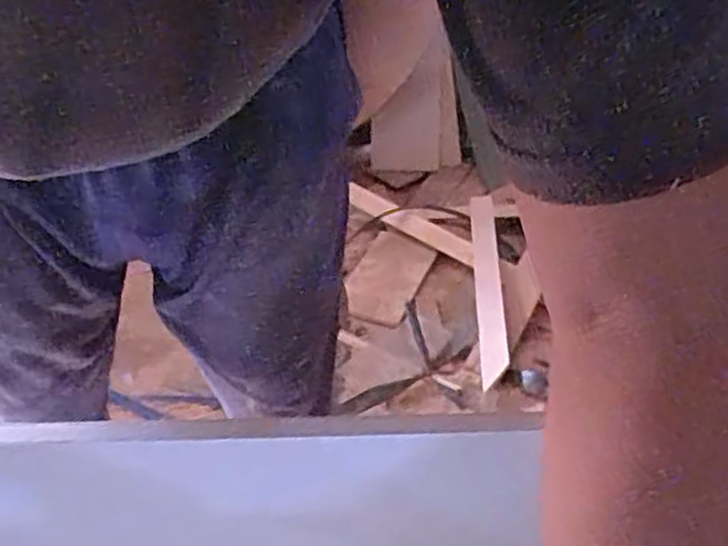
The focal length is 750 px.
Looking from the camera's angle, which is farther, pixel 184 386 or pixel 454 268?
pixel 454 268

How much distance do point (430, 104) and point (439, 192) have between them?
0.24m

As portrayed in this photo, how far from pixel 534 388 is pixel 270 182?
2.734 ft

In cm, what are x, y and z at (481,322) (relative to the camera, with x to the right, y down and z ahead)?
(22.6, 9.6, 143.4)

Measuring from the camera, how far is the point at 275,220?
0.62 metres

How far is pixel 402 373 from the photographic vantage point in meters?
1.35

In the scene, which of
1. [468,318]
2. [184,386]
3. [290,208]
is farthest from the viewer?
[468,318]

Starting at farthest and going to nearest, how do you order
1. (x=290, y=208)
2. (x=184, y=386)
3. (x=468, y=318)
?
(x=468, y=318), (x=184, y=386), (x=290, y=208)

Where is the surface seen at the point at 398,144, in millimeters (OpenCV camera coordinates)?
(89, -334, 1941)

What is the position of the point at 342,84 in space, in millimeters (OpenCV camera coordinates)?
(-17, -149, 589)

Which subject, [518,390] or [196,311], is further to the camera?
[518,390]

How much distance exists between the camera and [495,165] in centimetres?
175.3

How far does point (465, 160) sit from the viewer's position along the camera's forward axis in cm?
184.5

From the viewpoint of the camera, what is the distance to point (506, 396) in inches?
51.92

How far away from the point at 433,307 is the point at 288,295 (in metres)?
0.83

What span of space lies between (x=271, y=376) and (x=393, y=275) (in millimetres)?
864

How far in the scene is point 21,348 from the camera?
630mm

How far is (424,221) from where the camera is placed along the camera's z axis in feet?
5.32

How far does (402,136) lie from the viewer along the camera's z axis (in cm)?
193.8

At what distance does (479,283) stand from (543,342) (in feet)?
0.63

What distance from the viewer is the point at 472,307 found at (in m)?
1.46

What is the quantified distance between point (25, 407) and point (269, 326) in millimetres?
224

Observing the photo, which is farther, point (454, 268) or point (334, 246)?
point (454, 268)
